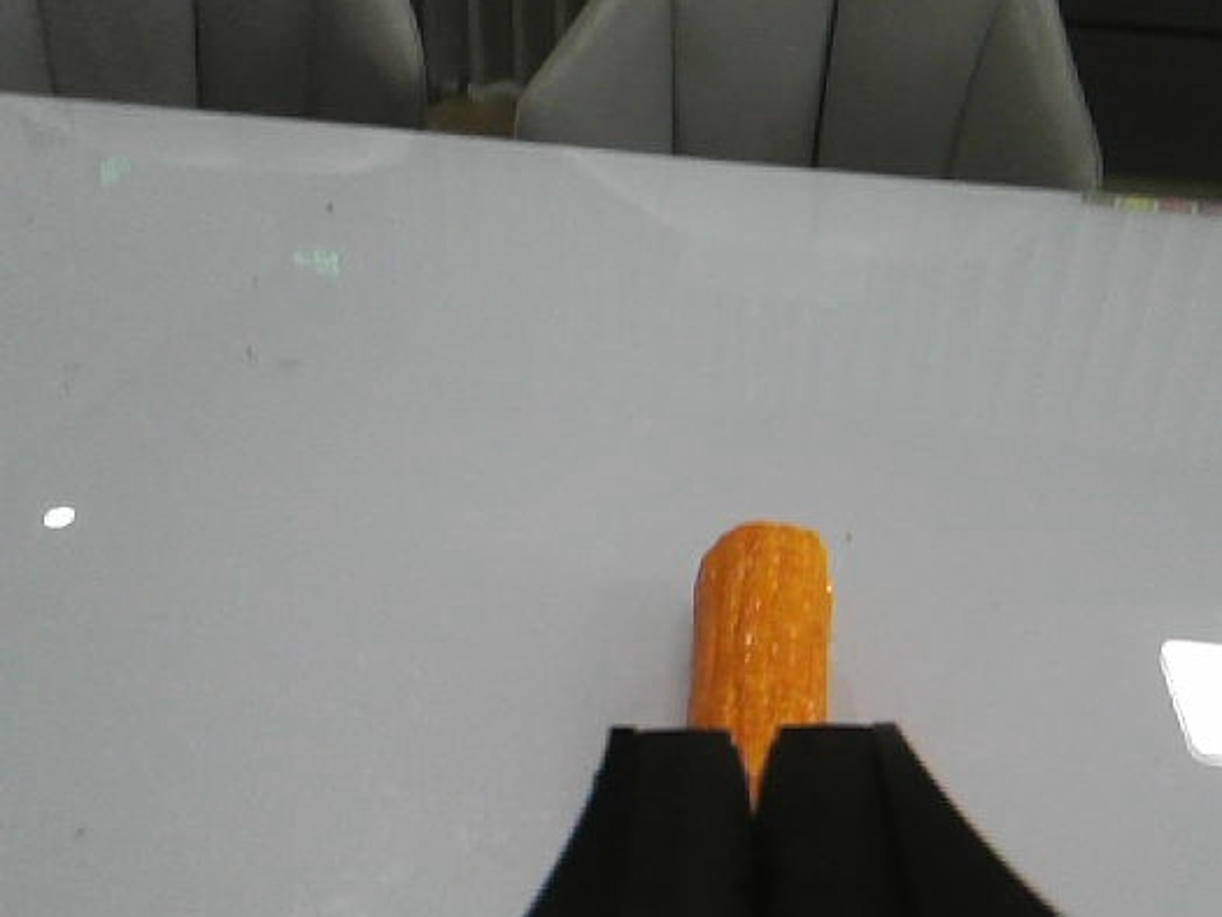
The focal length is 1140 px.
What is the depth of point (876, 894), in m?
0.090
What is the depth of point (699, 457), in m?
0.495
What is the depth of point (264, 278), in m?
0.624
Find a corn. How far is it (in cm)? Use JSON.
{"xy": [759, 629], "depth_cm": 32.7}
